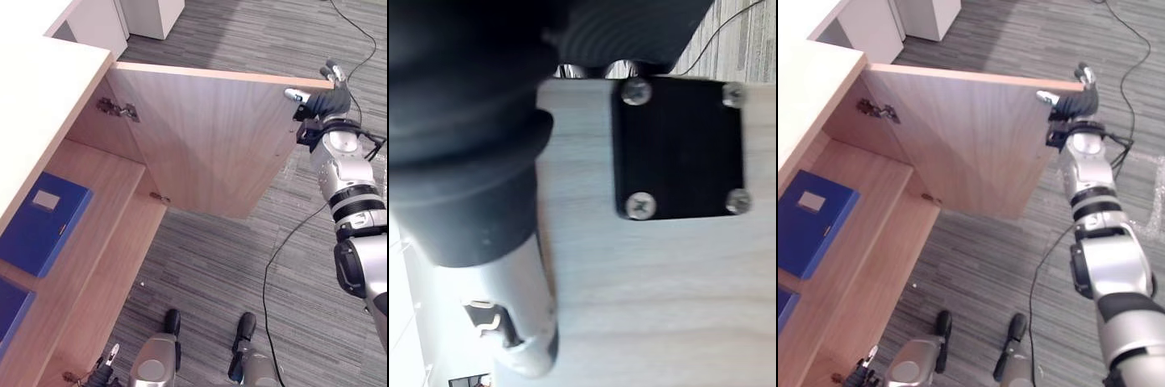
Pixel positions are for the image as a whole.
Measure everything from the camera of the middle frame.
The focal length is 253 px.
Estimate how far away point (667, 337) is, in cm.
8.7
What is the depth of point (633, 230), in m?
0.080
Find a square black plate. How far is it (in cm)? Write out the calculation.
Position in the image: (678, 147)
Endpoints: (676, 77), (683, 217)
Size in the image = √((683 - 676)² + (217 - 77)²) = 140 px
Real size ≈ 4.3 cm
Depth = focal length · real size / size in the image = 253 · 4.3 / 140 = 7.8 cm
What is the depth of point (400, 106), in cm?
4.0
